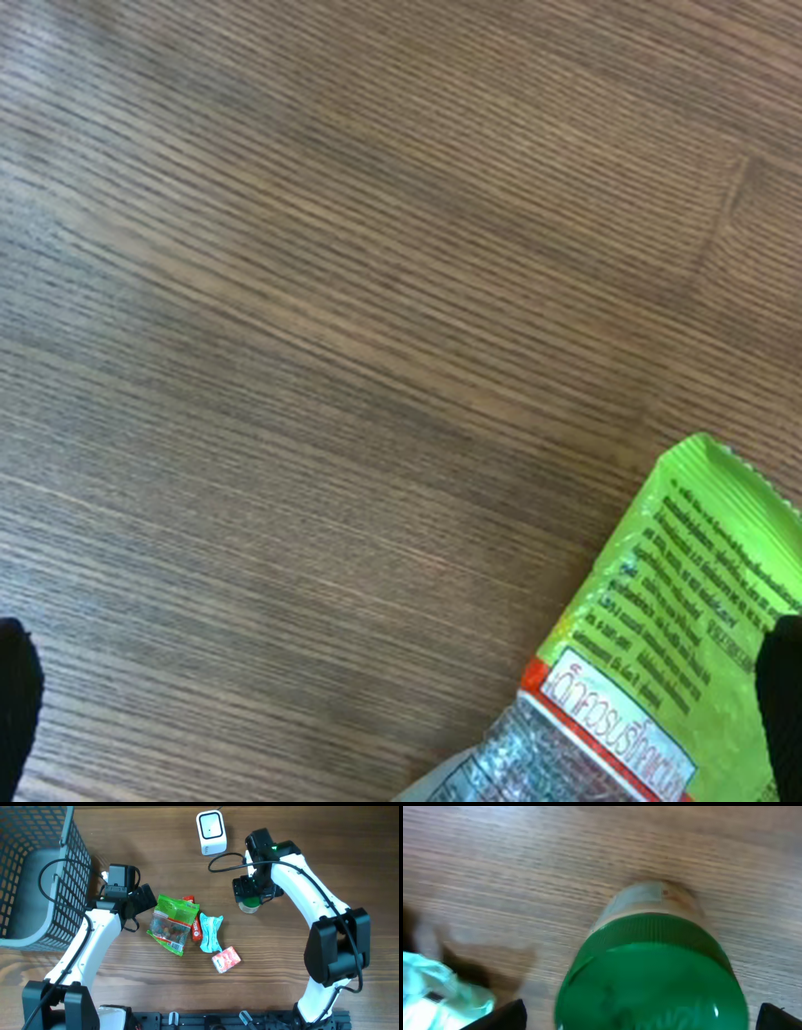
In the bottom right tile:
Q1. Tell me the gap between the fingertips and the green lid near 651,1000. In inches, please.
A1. 1.0

